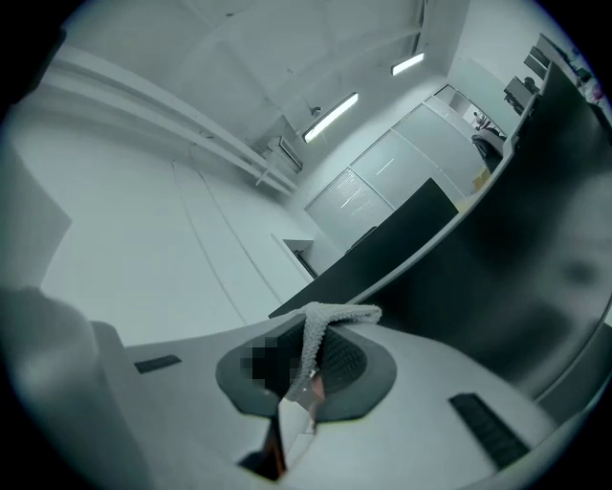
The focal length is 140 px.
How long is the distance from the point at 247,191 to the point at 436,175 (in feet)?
10.403

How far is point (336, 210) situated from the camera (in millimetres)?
2594

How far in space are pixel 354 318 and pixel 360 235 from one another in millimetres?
2538

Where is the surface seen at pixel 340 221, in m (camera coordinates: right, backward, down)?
(0.584, -2.568, -0.398)

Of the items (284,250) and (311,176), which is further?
(311,176)

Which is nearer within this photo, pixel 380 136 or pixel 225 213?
pixel 225 213

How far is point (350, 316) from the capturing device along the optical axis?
0.083 metres

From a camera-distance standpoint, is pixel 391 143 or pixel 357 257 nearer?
pixel 357 257

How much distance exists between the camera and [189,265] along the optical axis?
0.591 meters

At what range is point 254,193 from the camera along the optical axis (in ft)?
6.931

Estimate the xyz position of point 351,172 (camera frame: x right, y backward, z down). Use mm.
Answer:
(791, -2469, -1308)

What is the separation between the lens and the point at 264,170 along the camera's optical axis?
6.456 feet

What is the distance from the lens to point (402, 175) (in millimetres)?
2160

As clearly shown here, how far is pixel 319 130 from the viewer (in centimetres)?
188.2

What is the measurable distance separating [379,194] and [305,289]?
8.180 ft

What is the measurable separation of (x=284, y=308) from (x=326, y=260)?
2273 mm

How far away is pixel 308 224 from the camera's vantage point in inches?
108.39

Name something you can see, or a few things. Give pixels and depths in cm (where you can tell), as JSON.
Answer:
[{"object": "cloth", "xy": [330, 317], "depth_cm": 8.1}, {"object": "dark screen", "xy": [497, 250]}]
